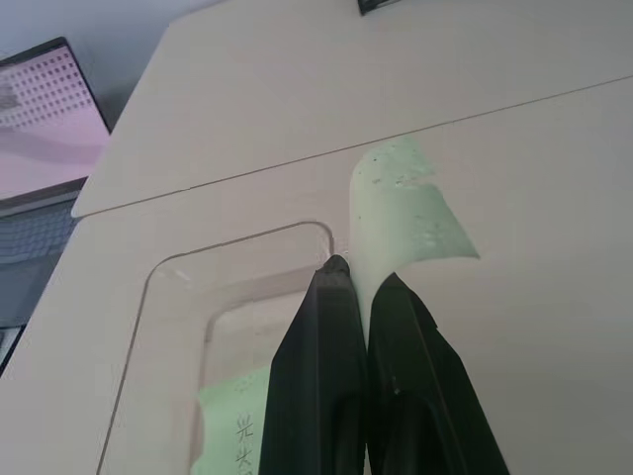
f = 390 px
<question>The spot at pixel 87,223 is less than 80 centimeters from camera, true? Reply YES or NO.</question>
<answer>YES.</answer>
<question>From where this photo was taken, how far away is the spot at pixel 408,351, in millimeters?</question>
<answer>Roughly 62 millimeters from the viewpoint.</answer>
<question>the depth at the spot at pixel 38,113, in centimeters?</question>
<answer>Roughly 67.7 centimeters from the viewpoint.</answer>
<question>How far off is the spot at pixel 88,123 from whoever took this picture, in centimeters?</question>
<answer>About 63.8 centimeters.</answer>
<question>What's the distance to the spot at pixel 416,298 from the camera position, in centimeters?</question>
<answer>Around 7.2 centimeters.</answer>
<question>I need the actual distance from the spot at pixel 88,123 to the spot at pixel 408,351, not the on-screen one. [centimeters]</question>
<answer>About 72.9 centimeters.</answer>
